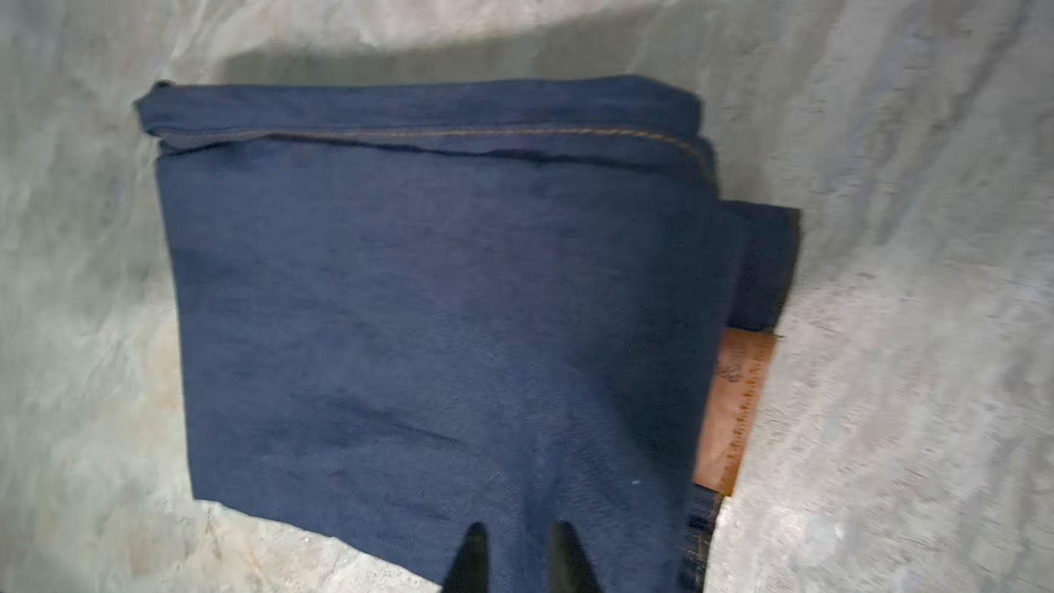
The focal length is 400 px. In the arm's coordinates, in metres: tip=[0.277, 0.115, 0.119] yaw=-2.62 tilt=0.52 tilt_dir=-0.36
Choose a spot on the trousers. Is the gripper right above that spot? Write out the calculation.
Trousers: pixel (424, 332)
Where the gripper would land: (590, 409)
Offset right in the picture ~ -0.068 m
Offset up in the picture ~ 0.038 m
Picture right, in the arm's axes = (cos(yaw), sin(yaw)) = (cos(-2.62), sin(-2.62)) = (-0.867, -0.498)
Picture up, in the arm's axes = (-sin(yaw), cos(yaw)) = (0.498, -0.867)
Move = offset right * picture right + offset up * picture up = -0.068 * (-0.867, -0.498) + 0.038 * (0.498, -0.867) = (0.078, 0.001) m
Goal = tip + move = (0.277, 0.115) + (0.078, 0.001) = (0.355, 0.116) m
Length of the move = sqrt(0.078**2 + 0.001**2) = 0.078 m
Lined up (within 0.02 m)? 0.078 >= 0.02, so no
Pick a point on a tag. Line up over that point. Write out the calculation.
Tag: pixel (735, 408)
Where the gripper would land: (590, 409)
Offset right in the picture ~ 0.061 m
Offset up in the picture ~ 0.012 m
Picture right, in the arm's axes = (cos(yaw), sin(yaw)) = (cos(-2.62), sin(-2.62)) = (-0.867, -0.498)
Picture up, in the arm's axes = (-sin(yaw), cos(yaw)) = (0.498, -0.867)
Move = offset right * picture right + offset up * picture up = 0.061 * (-0.867, -0.498) + 0.012 * (0.498, -0.867) = (-0.047, -0.041) m
Goal = tip + move = (0.277, 0.115) + (-0.047, -0.041) = (0.230, 0.074) m
Length of the move = sqrt((-0.047)**2 + (-0.041)**2) = 0.062 m
Lined up already (within 0.02 m)? 0.062 >= 0.02, so no
